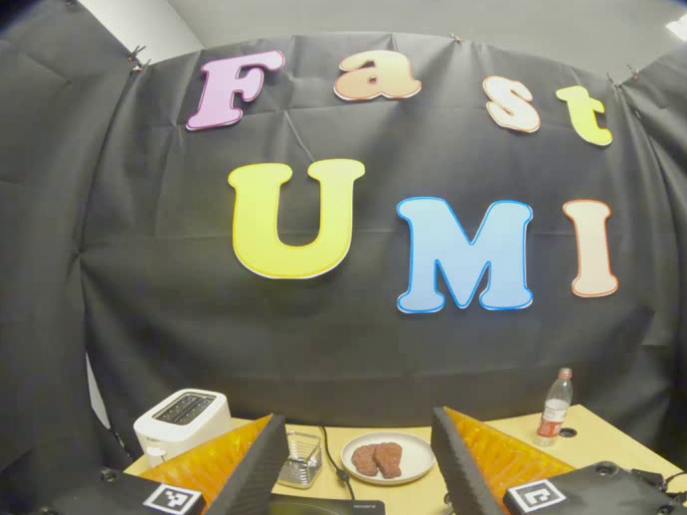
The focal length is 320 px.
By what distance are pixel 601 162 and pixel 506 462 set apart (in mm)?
1094

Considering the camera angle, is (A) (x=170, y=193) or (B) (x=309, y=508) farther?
(A) (x=170, y=193)

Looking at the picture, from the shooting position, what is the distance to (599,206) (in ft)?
2.34

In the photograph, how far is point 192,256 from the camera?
0.78 meters

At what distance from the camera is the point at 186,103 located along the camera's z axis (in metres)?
0.81

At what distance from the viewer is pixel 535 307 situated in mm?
730

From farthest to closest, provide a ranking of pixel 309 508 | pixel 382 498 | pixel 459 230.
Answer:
1. pixel 459 230
2. pixel 382 498
3. pixel 309 508

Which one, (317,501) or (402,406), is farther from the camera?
(402,406)

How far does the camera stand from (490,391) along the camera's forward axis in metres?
0.73

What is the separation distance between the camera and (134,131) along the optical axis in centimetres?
80.5

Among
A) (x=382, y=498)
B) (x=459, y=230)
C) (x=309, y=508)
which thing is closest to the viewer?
(x=309, y=508)

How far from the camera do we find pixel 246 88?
83.5 centimetres

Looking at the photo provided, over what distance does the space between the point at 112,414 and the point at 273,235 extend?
3.113ft

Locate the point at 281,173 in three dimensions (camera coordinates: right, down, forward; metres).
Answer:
(-0.157, -0.244, 0.774)

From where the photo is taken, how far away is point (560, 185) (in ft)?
2.42

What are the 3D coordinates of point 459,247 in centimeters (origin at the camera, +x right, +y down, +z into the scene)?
(28.6, -3.2, 74.5)

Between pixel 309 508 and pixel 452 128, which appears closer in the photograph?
pixel 309 508

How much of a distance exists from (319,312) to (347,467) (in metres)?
0.42

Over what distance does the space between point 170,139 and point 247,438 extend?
0.98 m

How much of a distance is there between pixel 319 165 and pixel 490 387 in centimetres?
80.7

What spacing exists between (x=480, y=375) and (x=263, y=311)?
1.970 ft

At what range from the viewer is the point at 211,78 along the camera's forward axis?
2.752 ft

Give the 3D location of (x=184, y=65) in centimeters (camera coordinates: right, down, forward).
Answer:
(-56.3, -78.4, 82.1)
